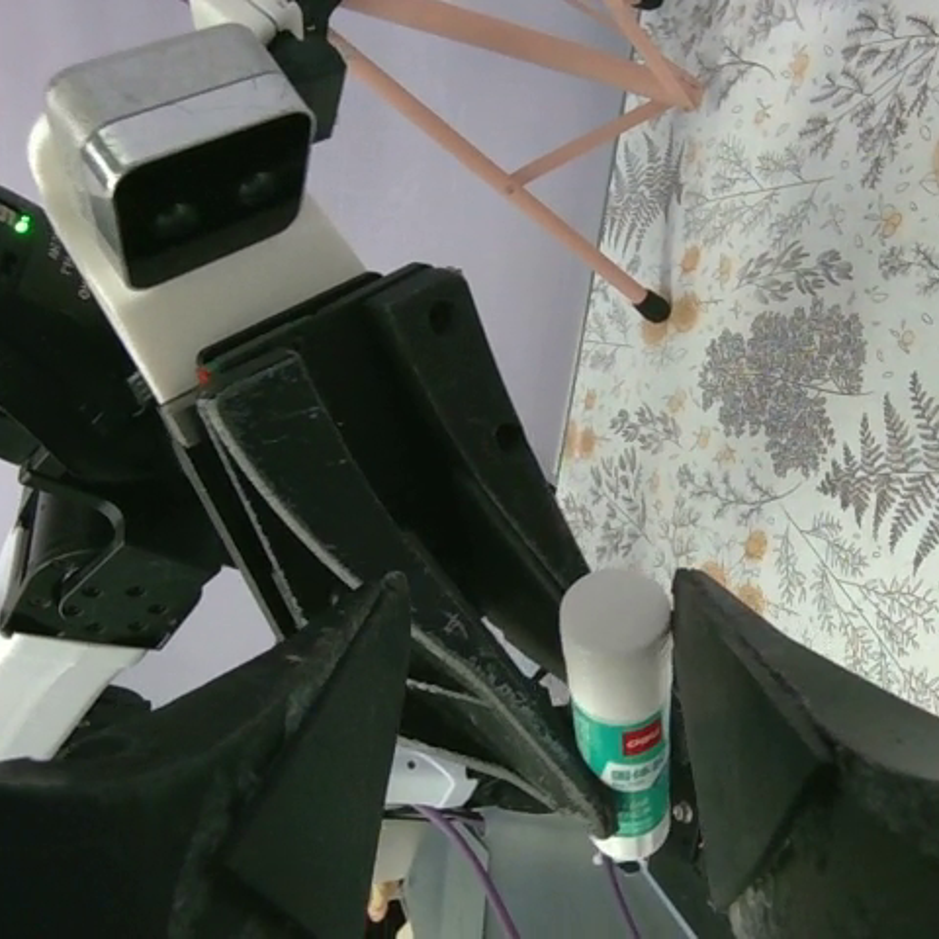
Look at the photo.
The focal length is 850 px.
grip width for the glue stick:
0.7 inches
